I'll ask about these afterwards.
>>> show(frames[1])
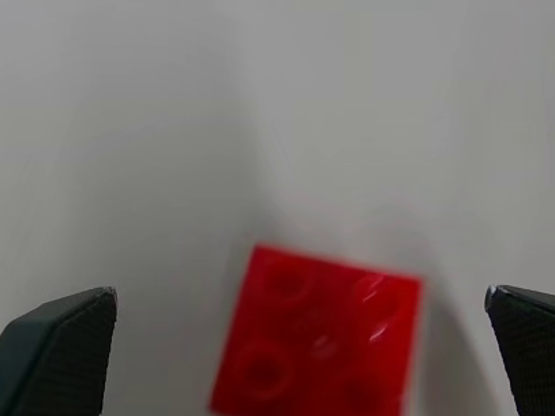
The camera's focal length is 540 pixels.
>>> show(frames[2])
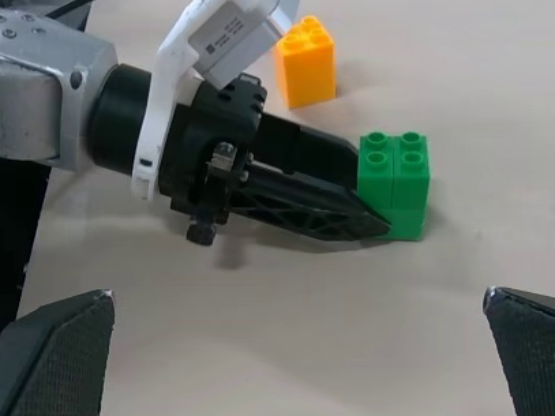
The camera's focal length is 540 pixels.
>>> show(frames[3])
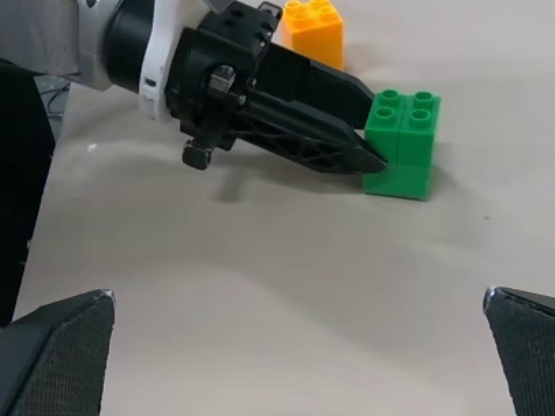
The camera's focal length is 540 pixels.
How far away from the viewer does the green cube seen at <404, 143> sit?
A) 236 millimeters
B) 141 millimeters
A) 236 millimeters
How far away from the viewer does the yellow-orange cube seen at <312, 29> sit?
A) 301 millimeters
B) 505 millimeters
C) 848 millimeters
A) 301 millimeters
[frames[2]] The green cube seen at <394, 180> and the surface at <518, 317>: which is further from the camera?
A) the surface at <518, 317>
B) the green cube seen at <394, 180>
B) the green cube seen at <394, 180>
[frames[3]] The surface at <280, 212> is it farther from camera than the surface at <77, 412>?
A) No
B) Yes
B) Yes
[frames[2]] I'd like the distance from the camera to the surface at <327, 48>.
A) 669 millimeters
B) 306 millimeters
B) 306 millimeters
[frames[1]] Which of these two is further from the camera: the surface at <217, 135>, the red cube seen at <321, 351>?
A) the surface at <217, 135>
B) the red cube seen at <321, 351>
A) the surface at <217, 135>
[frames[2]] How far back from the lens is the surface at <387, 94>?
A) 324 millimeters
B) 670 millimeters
A) 324 millimeters
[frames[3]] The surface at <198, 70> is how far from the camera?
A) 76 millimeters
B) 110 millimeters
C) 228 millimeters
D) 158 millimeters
C) 228 millimeters
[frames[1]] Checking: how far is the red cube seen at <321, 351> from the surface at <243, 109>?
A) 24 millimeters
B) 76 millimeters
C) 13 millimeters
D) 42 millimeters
B) 76 millimeters
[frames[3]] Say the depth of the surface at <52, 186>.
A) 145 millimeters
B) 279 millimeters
B) 279 millimeters
